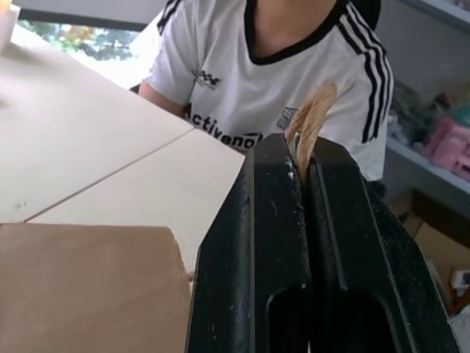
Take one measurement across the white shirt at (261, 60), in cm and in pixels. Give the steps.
Physical size ≈ 40.9 cm
Endpoints: (162, 38), (391, 91)
Size in the image = sqrt((391 - 162)^2 + (91 - 38)^2) = 235 px
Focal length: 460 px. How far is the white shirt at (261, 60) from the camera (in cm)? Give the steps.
Depth = focal length * physical size / size in the image = 460 * 40.9 / 235 = 80.1 cm
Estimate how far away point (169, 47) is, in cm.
81.3
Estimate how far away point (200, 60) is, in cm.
82.1
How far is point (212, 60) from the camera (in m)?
0.816
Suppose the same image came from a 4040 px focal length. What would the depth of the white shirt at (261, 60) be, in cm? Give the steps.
Depth = focal length * physical size / size in the image = 4040 * 40.9 / 235 = 703.1 cm
